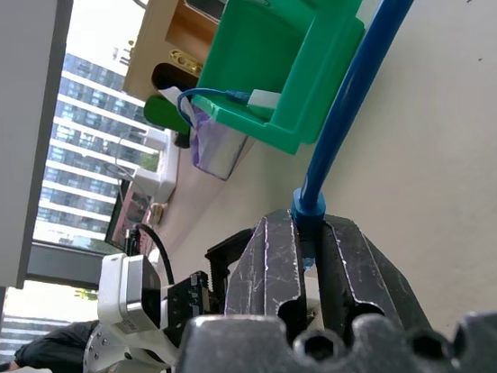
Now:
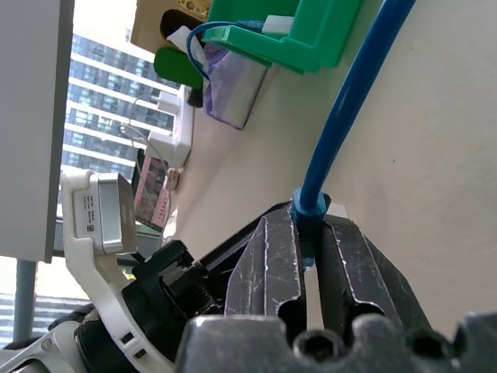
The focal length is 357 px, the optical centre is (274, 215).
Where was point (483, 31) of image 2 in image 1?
[434, 152]
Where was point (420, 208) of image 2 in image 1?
hidden
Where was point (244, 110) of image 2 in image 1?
[229, 163]
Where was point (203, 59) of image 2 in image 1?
[191, 113]
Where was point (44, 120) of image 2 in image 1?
[28, 147]
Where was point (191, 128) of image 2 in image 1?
[176, 167]
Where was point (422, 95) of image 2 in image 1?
[385, 195]
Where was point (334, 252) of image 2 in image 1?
on the gripper
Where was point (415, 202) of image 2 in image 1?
hidden
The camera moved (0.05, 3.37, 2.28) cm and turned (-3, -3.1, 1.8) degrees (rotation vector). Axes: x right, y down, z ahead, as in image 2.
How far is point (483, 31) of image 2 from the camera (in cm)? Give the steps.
Same point in image 1: (434, 152)
Lens distortion: small
Without the rotation = (434, 152) rotated by (3, 3.1, -1.8) degrees = (457, 125)
Shift in y = 125 - 31 = 94 px
Pixels from centre = 125 - 215 = -90 px
Depth = (focal length · move down - pixels from centre · move ahead) / shift = (357 · 3.37 - (-90) · 2.28) / 94 = (1203.09 - (-205.2)) / 94 = 1408.29 / 94 = 15.0 cm
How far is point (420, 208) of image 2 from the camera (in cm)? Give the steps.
Same point in image 1: hidden, so can't triangulate
Depth by eye ≈ 15.7 cm
